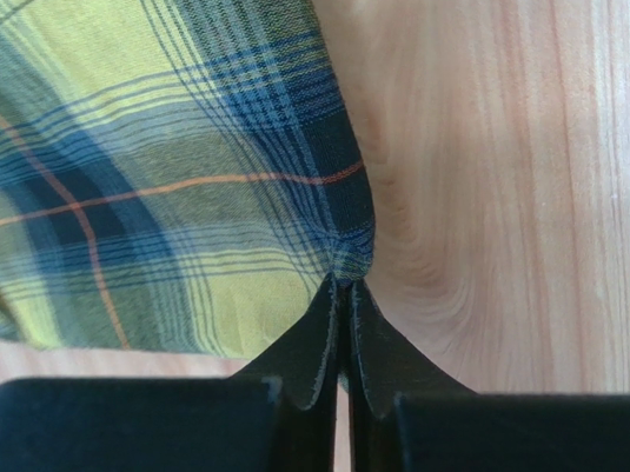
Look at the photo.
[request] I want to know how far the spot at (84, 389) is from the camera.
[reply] 3.5 cm
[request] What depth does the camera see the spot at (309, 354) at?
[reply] 9.0 cm
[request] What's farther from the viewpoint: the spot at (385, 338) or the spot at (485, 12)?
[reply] The spot at (485, 12)
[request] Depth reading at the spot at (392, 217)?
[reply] 15.7 cm
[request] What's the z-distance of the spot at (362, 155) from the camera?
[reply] 15.4 cm
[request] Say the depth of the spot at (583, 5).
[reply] 11.4 cm
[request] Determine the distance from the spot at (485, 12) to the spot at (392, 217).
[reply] 6.3 cm
